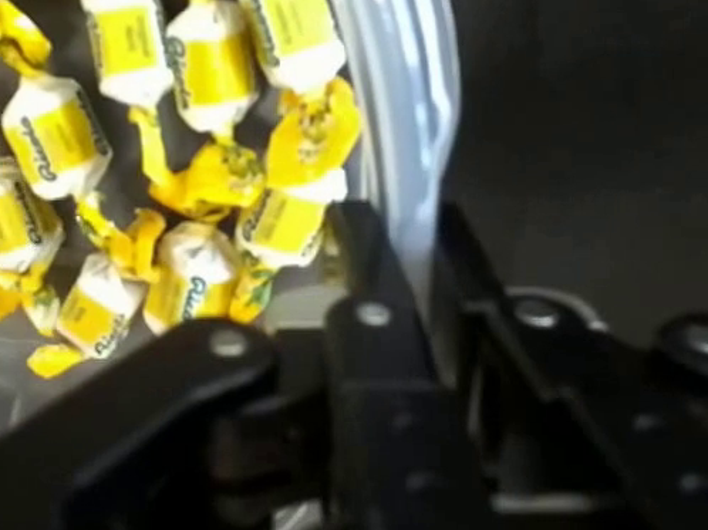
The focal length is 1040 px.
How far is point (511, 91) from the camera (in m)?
0.208
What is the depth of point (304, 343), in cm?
13.2
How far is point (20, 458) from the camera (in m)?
0.101
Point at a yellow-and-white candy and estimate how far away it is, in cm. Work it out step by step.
Location: (54, 137)
Edge pixels: (26, 74), (79, 192)
Size in pixels = √((79 - 26)² + (192 - 74)²) = 129 px
Real size ≈ 2.5 cm
Distance from the camera = focal length · real size / size in pixels = 1040 · 2.5 / 129 = 20.2 cm
